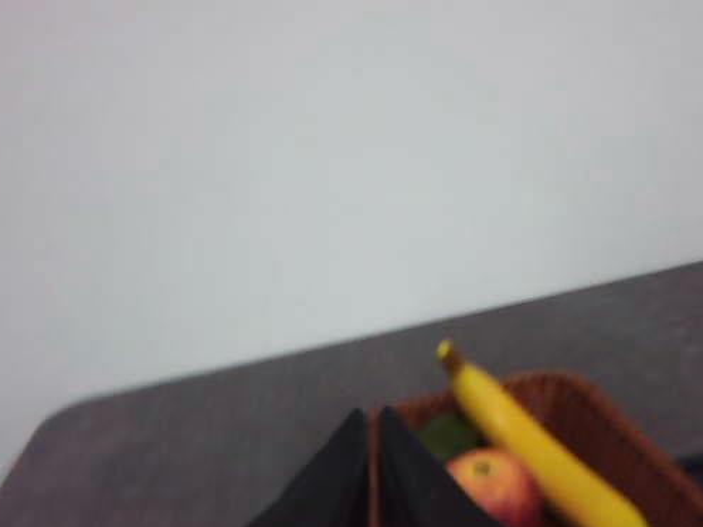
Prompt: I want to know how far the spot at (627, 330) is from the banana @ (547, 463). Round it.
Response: approx. 33 centimeters

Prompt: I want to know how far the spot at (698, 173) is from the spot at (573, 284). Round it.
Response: approx. 21 centimeters

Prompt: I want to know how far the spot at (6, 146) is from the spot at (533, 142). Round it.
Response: approx. 57 centimeters

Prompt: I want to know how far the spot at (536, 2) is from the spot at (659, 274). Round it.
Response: approx. 39 centimeters

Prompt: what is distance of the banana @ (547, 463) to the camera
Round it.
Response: approx. 43 centimeters

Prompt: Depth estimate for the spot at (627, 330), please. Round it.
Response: approx. 71 centimeters

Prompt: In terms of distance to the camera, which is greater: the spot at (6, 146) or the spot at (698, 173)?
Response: the spot at (698, 173)

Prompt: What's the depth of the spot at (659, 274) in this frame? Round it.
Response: approx. 84 centimeters

